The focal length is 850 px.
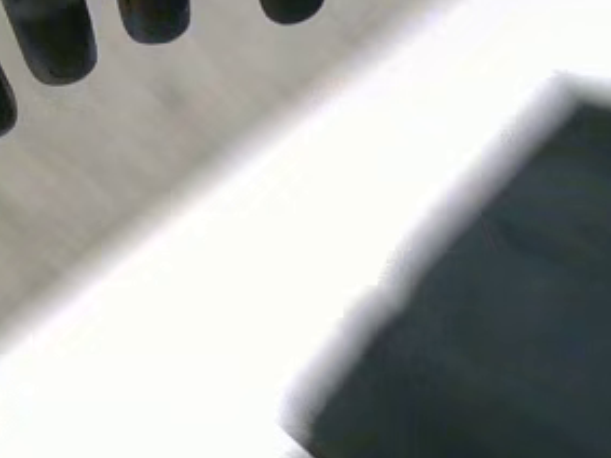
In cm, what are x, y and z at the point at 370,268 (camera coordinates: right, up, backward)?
(3.5, -2.2, -45.5)

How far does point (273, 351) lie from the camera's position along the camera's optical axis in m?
0.432

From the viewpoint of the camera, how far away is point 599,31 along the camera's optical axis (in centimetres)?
59.3

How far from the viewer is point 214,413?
0.407 metres

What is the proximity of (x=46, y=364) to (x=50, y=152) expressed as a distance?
6.77 inches

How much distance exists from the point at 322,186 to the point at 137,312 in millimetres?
153

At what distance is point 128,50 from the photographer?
26.90 inches

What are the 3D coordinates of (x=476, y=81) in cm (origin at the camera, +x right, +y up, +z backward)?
(12.3, 10.5, -62.6)

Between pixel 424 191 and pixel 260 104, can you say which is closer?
pixel 424 191

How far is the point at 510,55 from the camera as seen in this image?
0.640 meters

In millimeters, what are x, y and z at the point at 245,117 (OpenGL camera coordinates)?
(-52, 94, -749)

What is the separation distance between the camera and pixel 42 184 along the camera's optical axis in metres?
0.650

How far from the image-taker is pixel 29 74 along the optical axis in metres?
0.637

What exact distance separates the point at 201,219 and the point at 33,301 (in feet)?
0.471

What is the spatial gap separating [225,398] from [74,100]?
0.335 m

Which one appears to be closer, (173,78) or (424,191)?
(424,191)

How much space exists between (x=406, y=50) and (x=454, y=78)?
140 millimetres

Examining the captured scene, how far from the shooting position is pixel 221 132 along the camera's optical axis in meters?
0.737

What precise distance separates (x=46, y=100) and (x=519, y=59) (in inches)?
13.71

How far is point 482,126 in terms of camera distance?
54.7 cm
